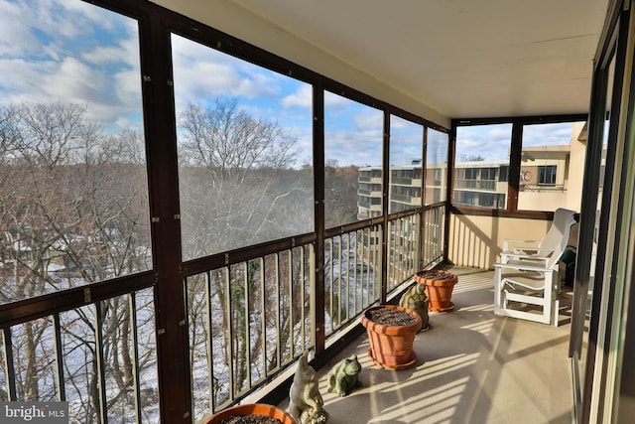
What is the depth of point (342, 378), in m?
2.297
